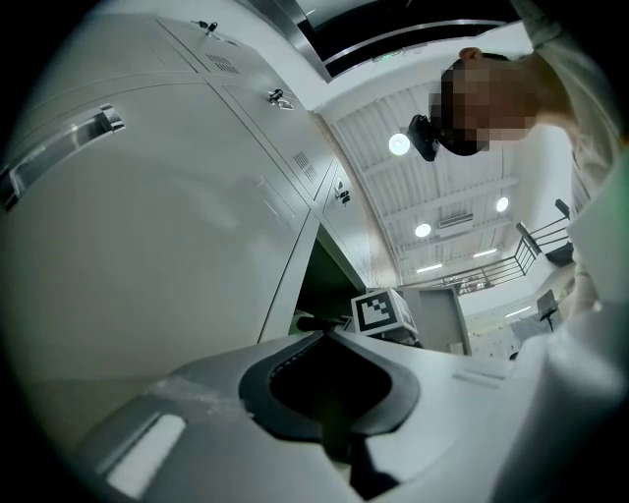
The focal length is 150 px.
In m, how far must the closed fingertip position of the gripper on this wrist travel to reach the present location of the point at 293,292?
0.06

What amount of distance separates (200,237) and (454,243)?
6.13m

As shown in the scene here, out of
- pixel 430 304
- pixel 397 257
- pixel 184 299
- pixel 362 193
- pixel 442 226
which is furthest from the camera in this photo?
pixel 397 257

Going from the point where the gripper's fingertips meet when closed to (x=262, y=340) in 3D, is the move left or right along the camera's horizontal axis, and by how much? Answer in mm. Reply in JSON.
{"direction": "left", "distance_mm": 53}

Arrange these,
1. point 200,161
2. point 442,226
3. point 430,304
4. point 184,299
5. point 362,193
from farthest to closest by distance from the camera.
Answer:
point 442,226 → point 362,193 → point 430,304 → point 200,161 → point 184,299

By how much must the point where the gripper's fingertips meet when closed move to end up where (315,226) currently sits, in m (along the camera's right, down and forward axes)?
(-0.008, -0.096, 0.127)

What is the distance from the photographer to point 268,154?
18.1 cm

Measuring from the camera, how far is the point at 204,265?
0.09 m

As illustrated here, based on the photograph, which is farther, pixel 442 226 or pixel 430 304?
pixel 442 226

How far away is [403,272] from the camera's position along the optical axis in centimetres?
493.8

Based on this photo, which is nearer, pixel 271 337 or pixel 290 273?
pixel 271 337

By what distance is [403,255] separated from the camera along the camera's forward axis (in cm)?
476.9

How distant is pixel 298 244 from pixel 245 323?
0.11 meters

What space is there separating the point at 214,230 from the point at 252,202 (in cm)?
5.3

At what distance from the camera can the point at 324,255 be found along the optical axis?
303 mm

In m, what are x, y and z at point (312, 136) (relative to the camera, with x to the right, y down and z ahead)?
(-0.012, -0.343, 0.369)

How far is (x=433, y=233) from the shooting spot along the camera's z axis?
13.310ft

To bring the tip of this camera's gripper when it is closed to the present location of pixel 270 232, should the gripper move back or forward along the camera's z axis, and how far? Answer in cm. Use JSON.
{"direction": "forward", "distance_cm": 4.2}

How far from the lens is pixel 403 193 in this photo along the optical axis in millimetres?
3578

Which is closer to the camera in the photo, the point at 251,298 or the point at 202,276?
the point at 202,276

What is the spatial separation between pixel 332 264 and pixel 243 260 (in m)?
0.23

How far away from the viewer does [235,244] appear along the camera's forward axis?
114 mm

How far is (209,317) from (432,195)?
4958 millimetres

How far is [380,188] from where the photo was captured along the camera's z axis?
365.5cm

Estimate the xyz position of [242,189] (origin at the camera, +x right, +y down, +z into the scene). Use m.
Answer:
(-0.074, -0.064, 0.133)

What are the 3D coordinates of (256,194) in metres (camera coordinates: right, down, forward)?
(-0.065, -0.063, 0.147)

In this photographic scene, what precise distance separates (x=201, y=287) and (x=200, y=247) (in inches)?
1.12
